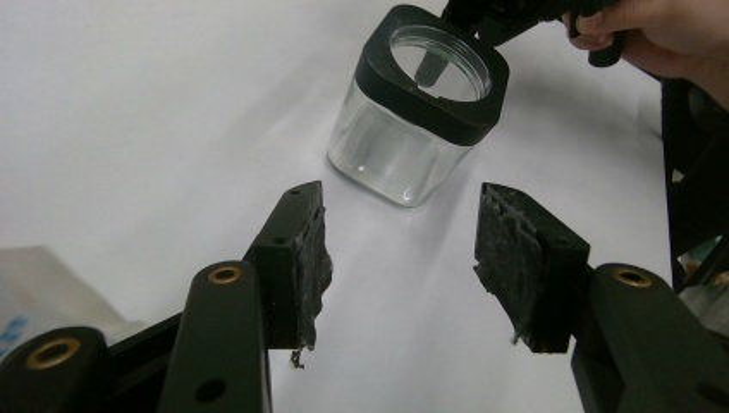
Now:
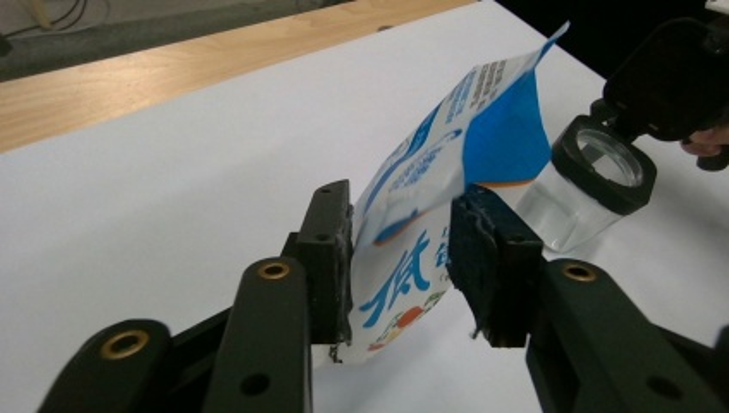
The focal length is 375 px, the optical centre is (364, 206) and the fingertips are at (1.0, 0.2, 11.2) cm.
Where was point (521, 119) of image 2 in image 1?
out of view
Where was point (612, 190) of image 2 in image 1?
[448, 113]
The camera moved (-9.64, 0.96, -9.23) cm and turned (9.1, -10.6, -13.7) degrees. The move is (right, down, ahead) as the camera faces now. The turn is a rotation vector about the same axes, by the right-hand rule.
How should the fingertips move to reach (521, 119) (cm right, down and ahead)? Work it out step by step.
In image 1: out of view, so can't triangulate
Depth ≈ 10.1 cm
Right of the camera = (x − centre x) × depth ÷ focal length = (521 − 364) × 10.1 ÷ 375 = 4.2 cm
Down from the camera = (y − centre y) × depth ÷ focal length = (119 − 206) × 10.1 ÷ 375 = -2.3 cm
Offset = (right, down, depth) − fingertips = (4.2, -2.3, 10.1) − (1.0, 0.2, 11.2) = (3.2, -2.5, -1.1) cm
Between the fingers? no
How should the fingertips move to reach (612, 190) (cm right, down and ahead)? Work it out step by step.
In image 1: (448, 113)
Lens distortion: small
With the camera's turn undone = (448, 113) rotated by (-9.1, 10.6, 13.7) degrees = (535, 202)
Parallax in x = 535 − 612 = -77 px
Pixels from centre = 535 − 364 = 171 px
Depth = (focal length × move right − pixels from centre × move ahead) ÷ parallax = (375 × (-9.64) − 171 × (-9.23)) ÷ (-77) = (-3615 − (-1578.33)) ÷ (-77) = -2036.67 ÷ (-77) = 26.5 cm
Right of the camera ≈ 17.8 cm
Down from the camera ≈ -1.2 cm
Offset = (right, down, depth) − fingertips = (17.8, -1.2, 26.5) − (1.0, 0.2, 11.2) = (16.8, -1.4, 15.3) cm
Between the fingers? no
